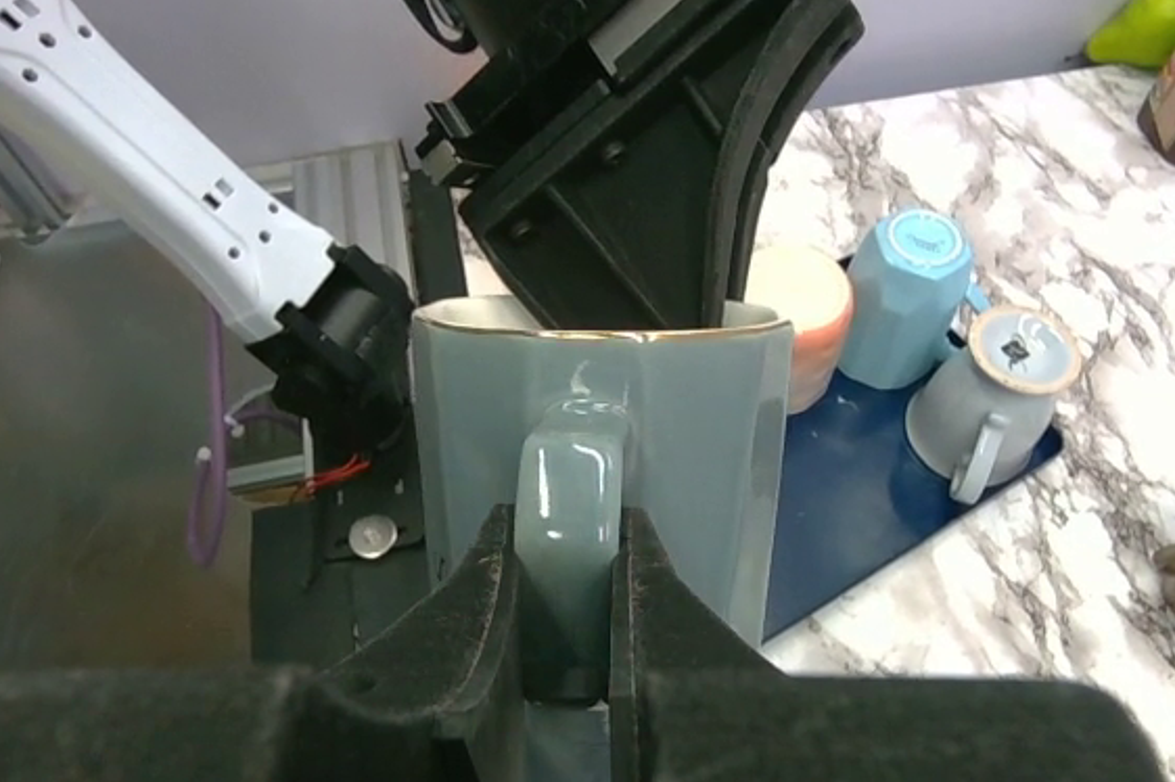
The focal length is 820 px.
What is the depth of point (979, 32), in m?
0.767
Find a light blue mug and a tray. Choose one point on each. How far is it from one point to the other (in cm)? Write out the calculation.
Light blue mug: pixel (910, 272), depth ≈ 50.5 cm
Tray: pixel (860, 498), depth ≈ 54.3 cm
Gap in the image plane ≈ 14.4 cm
Depth gap = 54.3 - 50.5 = 3.8 cm
Straight-line distance = sqrt(gap in the image plane^2 + depth gap^2) = sqrt(14.4^2 + 3.8^2) = 14.9 cm
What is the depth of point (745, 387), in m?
0.158
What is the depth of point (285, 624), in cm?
50.0
